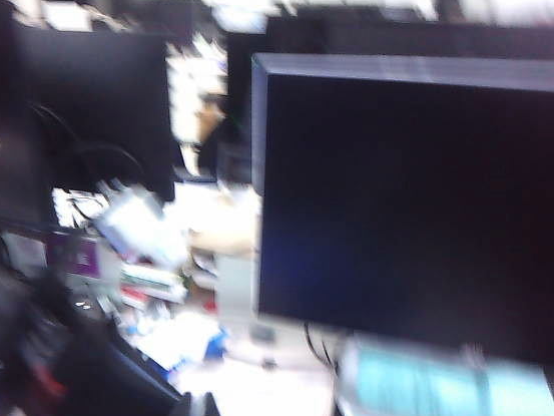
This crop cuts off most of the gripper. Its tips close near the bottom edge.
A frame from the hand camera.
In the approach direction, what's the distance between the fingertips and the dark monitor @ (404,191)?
37.0 centimeters
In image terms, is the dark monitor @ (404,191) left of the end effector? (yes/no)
no
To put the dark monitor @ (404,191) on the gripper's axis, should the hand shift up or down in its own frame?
down
